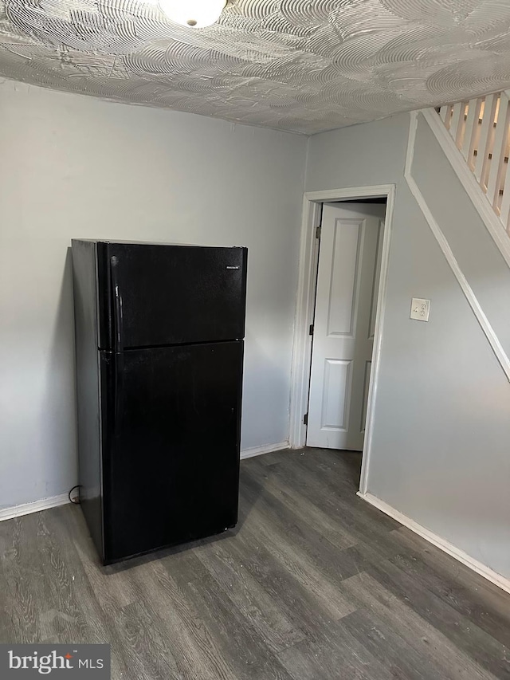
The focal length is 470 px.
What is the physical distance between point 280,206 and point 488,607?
258 cm

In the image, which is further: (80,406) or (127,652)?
(80,406)

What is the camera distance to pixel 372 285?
348 cm

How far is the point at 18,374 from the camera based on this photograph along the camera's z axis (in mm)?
2578

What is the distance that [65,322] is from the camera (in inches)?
105

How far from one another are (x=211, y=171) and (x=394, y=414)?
1.86 m

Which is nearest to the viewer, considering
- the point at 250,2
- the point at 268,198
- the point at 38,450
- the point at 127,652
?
the point at 250,2

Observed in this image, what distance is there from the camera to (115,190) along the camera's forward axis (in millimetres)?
2672

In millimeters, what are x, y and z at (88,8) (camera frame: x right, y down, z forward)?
(-531, -1054, 1509)

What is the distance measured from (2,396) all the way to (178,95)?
1839 millimetres

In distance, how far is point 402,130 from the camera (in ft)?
8.61

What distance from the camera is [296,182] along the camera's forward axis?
3.32m

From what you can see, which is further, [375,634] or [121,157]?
[121,157]

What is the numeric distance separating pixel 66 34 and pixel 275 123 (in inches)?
58.5

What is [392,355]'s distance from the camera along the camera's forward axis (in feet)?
9.17

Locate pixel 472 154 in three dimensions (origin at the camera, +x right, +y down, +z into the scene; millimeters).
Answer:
(1062, -908, 2322)

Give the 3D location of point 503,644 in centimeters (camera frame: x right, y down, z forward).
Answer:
(103, 126, 197)

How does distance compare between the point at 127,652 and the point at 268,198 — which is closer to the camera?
the point at 127,652

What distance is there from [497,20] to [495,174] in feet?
2.87

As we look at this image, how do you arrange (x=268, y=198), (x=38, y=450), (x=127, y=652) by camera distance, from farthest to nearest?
(x=268, y=198)
(x=38, y=450)
(x=127, y=652)

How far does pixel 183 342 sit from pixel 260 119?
1.53 metres

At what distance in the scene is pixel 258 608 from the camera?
6.89 ft

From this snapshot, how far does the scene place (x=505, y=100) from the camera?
84.4 inches
